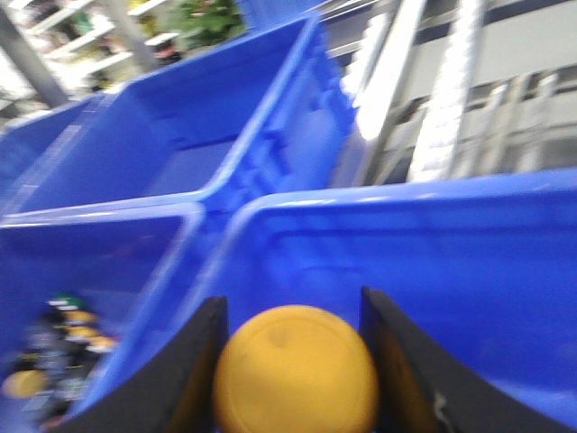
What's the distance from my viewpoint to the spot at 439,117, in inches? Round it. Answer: Looks like 21 in.
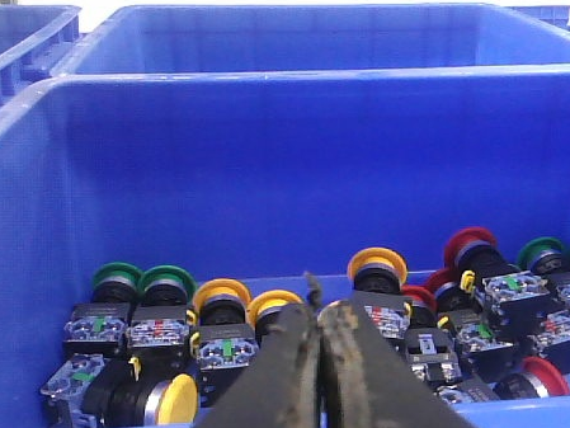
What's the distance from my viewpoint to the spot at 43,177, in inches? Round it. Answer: Looks like 15 in.
